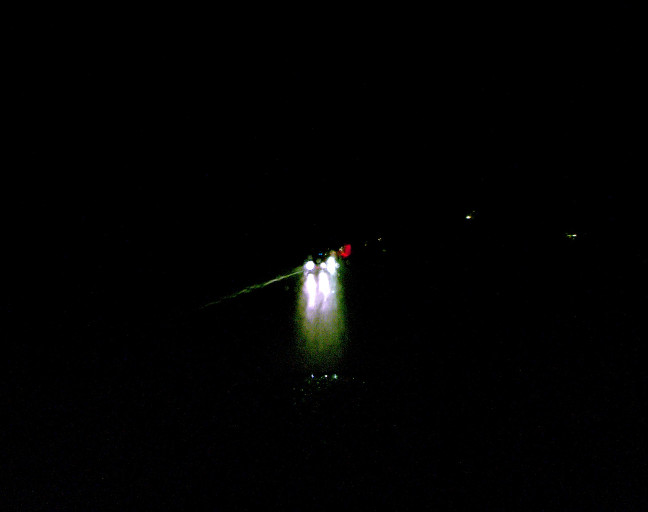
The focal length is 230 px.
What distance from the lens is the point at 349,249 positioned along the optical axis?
262ft

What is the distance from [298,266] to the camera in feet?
114

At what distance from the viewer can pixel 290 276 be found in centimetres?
2061

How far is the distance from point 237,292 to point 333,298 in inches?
214

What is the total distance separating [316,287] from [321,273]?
10.1 metres

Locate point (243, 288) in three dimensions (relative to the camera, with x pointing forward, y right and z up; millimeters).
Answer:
(13498, -4837, -1763)

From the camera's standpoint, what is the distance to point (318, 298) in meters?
9.42

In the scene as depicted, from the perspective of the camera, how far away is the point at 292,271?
26710mm

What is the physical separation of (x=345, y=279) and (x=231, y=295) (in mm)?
8116

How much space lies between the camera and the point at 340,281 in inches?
587

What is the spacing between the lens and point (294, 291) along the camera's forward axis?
11845mm

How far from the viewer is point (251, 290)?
39.7ft

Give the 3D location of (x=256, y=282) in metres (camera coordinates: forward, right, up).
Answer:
(16.57, -4.98, -1.77)

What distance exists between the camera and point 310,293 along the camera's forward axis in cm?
1082

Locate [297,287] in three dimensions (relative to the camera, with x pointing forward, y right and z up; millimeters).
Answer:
(13167, -1614, -1668)
